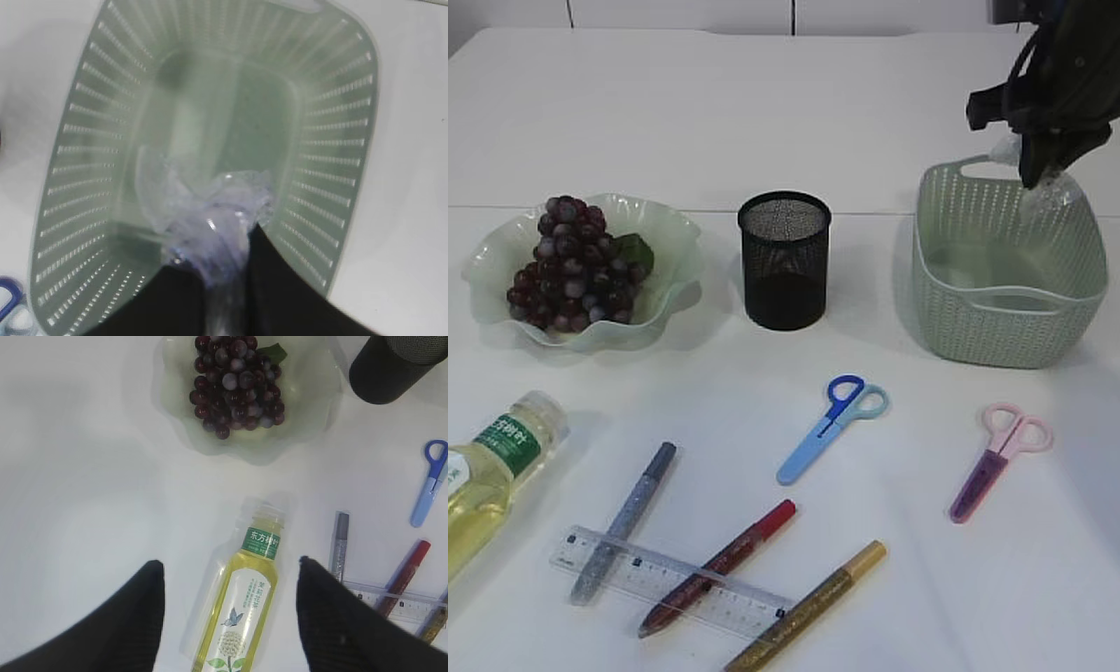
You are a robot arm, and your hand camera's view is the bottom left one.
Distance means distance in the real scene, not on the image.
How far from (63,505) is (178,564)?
0.168m

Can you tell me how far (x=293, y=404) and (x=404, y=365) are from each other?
13.6 cm

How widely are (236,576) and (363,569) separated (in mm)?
173

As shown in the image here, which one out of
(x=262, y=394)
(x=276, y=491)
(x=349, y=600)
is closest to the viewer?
(x=349, y=600)

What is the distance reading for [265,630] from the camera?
421 millimetres

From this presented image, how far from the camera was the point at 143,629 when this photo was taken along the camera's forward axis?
0.309 ft

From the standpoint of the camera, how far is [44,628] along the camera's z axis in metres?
0.420

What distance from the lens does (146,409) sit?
1.533ft

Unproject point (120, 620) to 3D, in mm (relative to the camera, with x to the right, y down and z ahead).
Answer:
(-24, 30, 81)

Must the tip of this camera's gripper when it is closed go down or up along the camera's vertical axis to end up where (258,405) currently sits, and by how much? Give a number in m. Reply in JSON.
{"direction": "up", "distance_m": 0.136}

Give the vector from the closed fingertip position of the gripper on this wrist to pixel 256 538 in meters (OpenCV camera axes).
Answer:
(0.034, 0.020, 0.270)

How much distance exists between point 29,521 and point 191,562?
0.213 metres

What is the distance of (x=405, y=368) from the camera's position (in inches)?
14.97

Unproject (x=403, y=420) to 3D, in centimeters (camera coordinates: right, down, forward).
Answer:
(24.2, -9.8, 46.9)

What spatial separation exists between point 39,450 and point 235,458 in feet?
0.847

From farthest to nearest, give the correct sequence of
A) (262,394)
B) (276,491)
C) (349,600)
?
(276,491), (262,394), (349,600)

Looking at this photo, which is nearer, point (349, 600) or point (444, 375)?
point (349, 600)

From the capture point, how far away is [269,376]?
1.362 feet

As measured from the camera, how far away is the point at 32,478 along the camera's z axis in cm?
45.0

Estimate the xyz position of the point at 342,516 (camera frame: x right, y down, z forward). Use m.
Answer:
(0.149, 0.031, 0.436)

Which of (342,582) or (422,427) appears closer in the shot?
(342,582)

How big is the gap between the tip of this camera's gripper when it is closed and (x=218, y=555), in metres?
0.318

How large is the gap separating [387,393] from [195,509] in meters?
0.285

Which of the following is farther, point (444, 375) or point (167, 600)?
point (444, 375)

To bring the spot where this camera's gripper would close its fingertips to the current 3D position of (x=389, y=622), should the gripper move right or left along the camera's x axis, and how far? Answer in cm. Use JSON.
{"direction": "right", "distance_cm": 3.6}

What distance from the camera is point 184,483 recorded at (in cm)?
45.0

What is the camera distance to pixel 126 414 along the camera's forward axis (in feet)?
1.529
